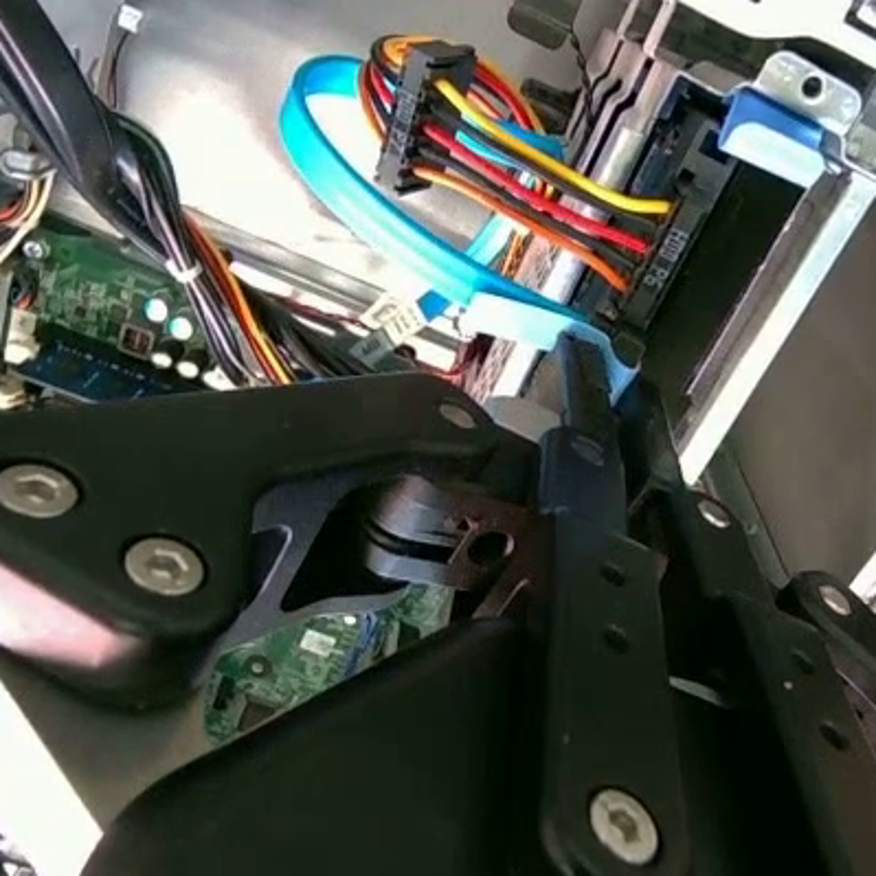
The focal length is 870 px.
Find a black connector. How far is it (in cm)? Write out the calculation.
Position in the image: (433, 62)
Opposite edges: (397, 194), (447, 44)
Size in pixels = √((447 - 397)² + (194 - 44)²) = 158 px
True size ≈ 2.6 cm
Distance from the camera = focal length · true size / size in pixels = 870 · 2.6 / 158 = 14.3 cm
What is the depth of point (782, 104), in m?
0.138
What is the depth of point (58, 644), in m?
0.067
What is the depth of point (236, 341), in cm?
25.5
